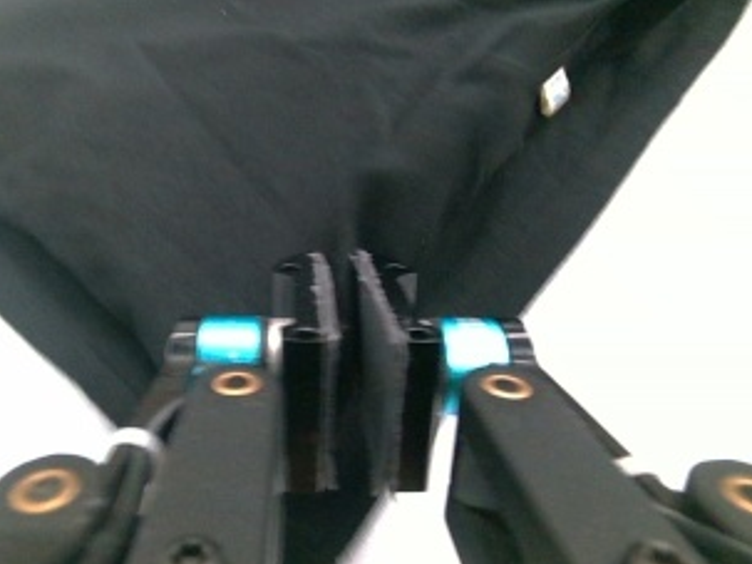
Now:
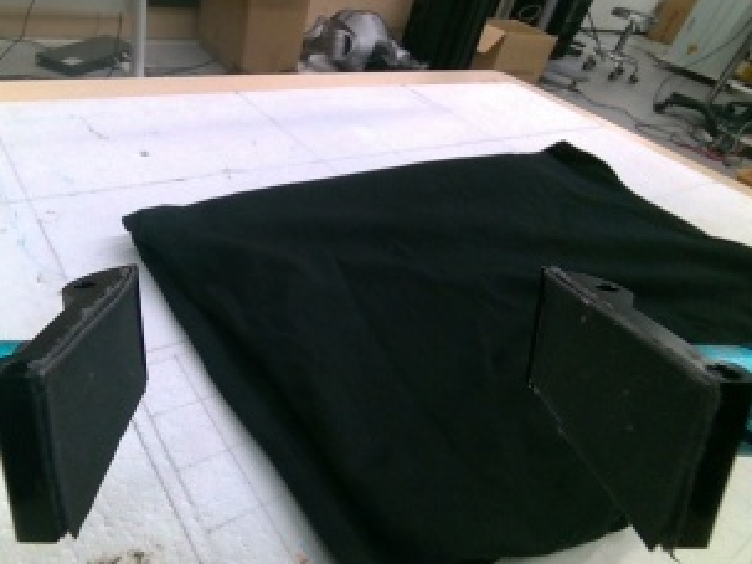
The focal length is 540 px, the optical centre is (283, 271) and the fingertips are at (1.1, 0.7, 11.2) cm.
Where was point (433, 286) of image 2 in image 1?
[291, 51]
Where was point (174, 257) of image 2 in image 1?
out of view
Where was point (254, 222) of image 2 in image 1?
out of view
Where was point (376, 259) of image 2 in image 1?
[200, 33]
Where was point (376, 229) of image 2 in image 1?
out of view
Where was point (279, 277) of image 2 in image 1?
[42, 96]
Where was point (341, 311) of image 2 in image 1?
[156, 122]
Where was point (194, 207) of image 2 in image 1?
out of view
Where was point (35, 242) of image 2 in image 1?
out of view
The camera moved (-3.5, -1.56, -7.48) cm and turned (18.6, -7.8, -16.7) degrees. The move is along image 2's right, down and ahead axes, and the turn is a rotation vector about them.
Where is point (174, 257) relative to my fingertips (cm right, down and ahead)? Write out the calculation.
Same point in image 1: out of view, so can't triangulate
Estimated depth ≈ 25.6 cm
Right of the camera = (x - centre x) * depth / focal length = (174 - 283) * 25.6 / 540 = -5.2 cm
Down from the camera = (y - centre y) * depth / focal length = (257 - 271) * 25.6 / 540 = -0.7 cm
From the fingertips = (right, down, depth) - fingertips = (-5.2, -0.7, 25.6) - (1.1, 0.7, 11.2) = (-6.3, -1.4, 14.4) cm
Would closing now pinch that exact spot? no
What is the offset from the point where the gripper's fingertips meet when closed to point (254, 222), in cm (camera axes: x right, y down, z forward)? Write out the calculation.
Same point in image 1: out of view, so can't triangulate
Estimated depth ≈ 29.2 cm
Right of the camera = (x - centre x) * depth / focal length = (254 - 283) * 29.2 / 540 = -1.6 cm
Down from the camera = (y - centre y) * depth / focal length = (222 - 271) * 29.2 / 540 = -2.6 cm
From the fingertips = (right, down, depth) - fingertips = (-1.6, -2.6, 29.2) - (1.1, 0.7, 11.2) = (-2.7, -3.3, 18.0) cm
Would closing now pinch that exact spot? no
